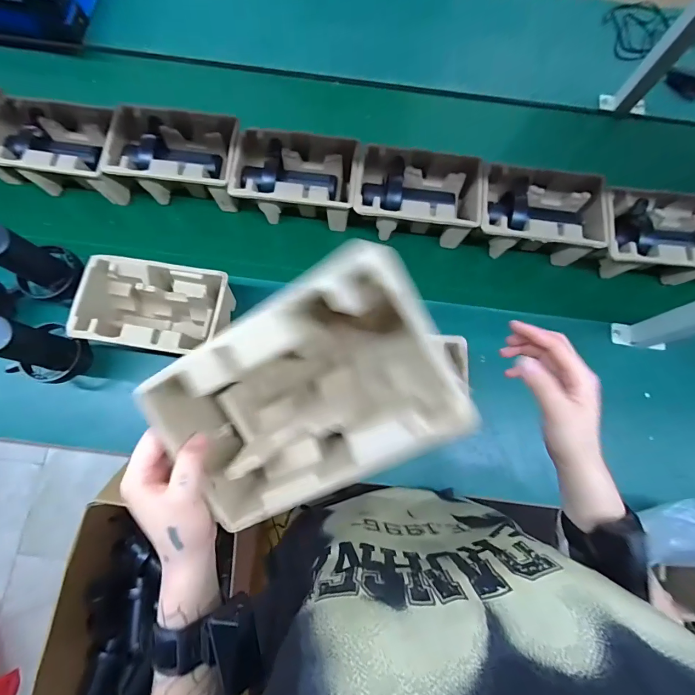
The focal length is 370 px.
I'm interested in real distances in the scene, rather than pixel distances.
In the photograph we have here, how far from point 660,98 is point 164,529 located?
129.7cm

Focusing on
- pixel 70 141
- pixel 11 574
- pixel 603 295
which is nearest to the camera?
pixel 70 141

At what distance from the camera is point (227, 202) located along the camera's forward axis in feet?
2.367

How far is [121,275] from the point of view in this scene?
601mm

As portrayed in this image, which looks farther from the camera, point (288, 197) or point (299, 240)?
point (299, 240)

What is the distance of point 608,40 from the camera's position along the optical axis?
85.4 cm

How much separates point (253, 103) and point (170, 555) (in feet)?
5.364

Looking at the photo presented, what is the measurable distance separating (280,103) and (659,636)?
1.778 metres

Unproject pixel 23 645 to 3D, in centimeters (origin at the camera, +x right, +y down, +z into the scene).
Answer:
(-109.1, 100.6, 124.8)

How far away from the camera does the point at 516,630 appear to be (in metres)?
0.219

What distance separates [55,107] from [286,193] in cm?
47.3

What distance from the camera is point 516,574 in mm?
260

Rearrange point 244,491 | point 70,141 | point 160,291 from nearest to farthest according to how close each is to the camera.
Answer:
1. point 244,491
2. point 160,291
3. point 70,141

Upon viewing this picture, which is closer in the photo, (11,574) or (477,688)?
(477,688)

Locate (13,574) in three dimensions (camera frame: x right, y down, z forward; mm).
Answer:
(-1156, 784, 1281)

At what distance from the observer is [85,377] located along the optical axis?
65.2 centimetres

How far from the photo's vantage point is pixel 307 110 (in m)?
1.544

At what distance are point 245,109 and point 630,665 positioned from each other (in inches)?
69.98

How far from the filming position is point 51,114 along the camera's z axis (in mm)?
692

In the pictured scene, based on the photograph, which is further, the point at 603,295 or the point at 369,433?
the point at 603,295

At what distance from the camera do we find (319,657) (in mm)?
216

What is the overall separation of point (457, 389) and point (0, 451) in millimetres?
1718

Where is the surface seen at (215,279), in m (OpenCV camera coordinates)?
(-0.222, -0.114, 0.623)
